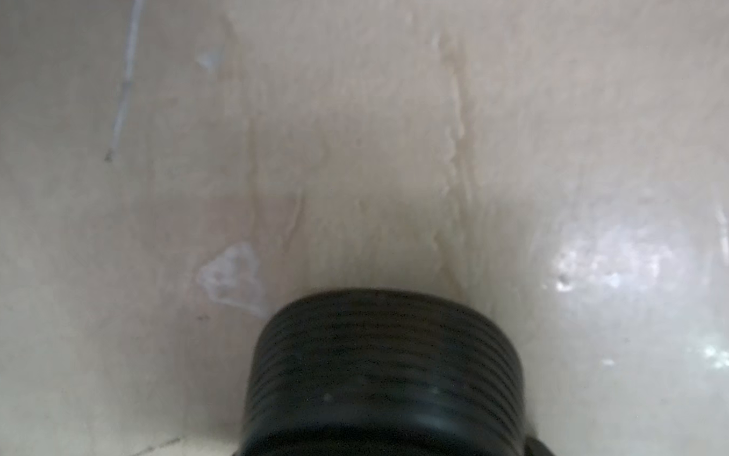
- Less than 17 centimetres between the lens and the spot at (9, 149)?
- yes
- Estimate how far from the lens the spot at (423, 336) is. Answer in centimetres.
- roughly 6.7 centimetres
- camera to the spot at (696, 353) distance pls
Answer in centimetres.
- roughly 6.7 centimetres
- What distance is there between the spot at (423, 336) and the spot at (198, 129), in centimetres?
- roughly 5.4 centimetres
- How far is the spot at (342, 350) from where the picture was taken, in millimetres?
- roughly 67 millimetres
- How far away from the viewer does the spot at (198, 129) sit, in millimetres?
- roughly 70 millimetres
